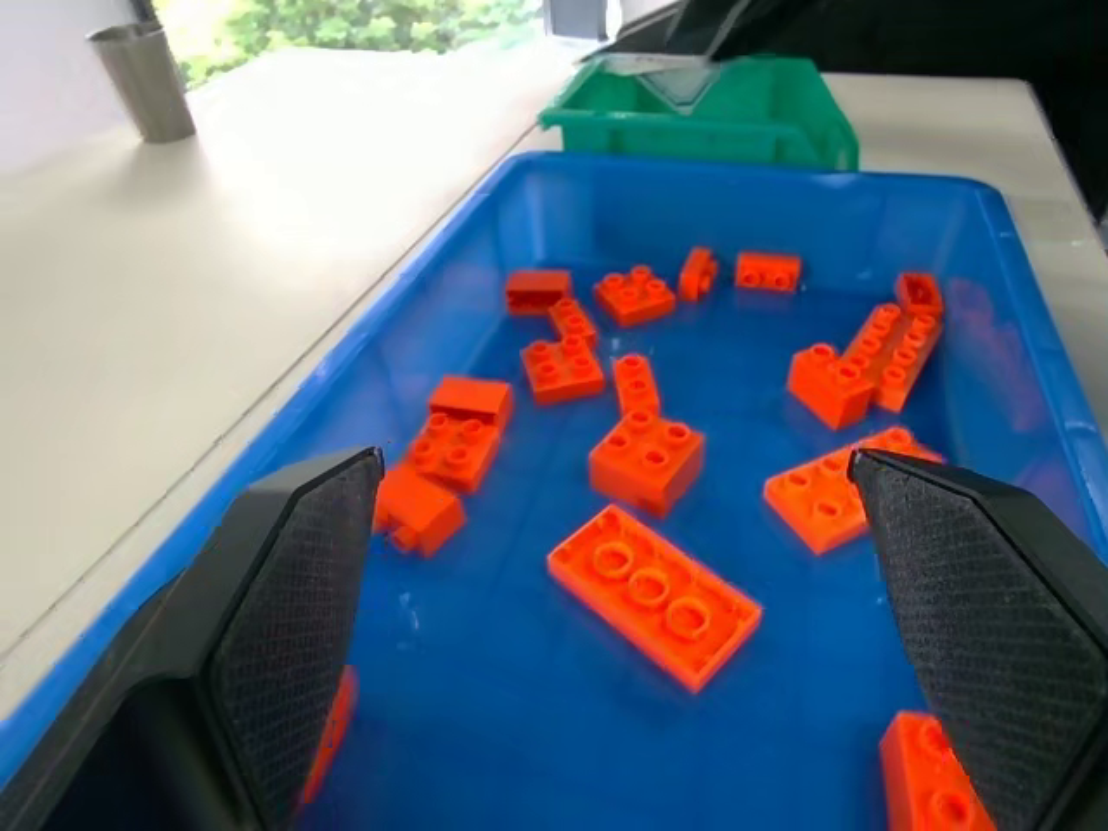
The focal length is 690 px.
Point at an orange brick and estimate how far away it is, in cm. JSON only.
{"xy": [660, 598], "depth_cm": 20.3}
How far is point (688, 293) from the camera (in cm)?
33.7
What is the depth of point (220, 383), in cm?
32.4
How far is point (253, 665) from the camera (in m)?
0.062
